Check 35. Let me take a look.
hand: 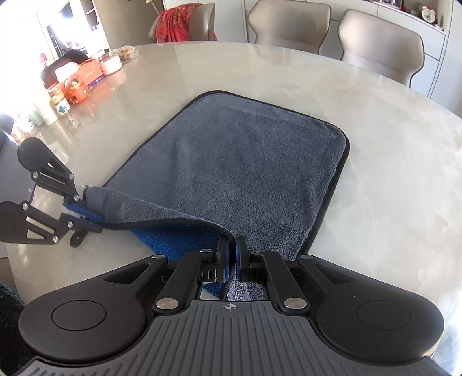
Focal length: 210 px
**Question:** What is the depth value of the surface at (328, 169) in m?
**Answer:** About 0.262 m.

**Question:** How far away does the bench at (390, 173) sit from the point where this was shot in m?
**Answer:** About 0.254 m.

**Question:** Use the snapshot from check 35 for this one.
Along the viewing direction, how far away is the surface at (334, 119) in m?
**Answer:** About 0.325 m.

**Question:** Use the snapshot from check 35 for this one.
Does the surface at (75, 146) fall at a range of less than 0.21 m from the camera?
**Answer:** No.

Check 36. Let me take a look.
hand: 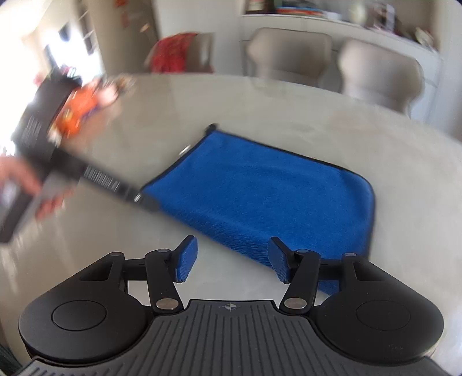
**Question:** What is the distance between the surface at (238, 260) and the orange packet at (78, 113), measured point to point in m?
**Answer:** About 0.628 m.

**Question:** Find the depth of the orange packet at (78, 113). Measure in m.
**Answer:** About 0.493 m.

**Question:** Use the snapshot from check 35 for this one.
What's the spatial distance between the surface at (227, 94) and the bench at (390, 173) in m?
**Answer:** About 0.310 m.

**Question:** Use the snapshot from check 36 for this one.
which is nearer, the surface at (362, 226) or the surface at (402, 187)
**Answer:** The surface at (362, 226).

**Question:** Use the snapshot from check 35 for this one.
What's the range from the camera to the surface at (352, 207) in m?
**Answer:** About 0.234 m.

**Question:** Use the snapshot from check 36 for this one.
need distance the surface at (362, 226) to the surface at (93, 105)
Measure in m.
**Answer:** About 0.813 m.

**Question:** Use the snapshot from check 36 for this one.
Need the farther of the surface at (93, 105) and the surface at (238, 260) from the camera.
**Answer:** The surface at (93, 105).

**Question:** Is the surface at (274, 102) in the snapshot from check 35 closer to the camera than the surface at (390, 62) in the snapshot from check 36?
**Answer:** Yes.

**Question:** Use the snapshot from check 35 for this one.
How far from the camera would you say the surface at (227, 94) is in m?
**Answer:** About 0.375 m.

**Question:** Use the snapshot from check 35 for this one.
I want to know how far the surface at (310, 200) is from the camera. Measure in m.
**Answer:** About 0.239 m.

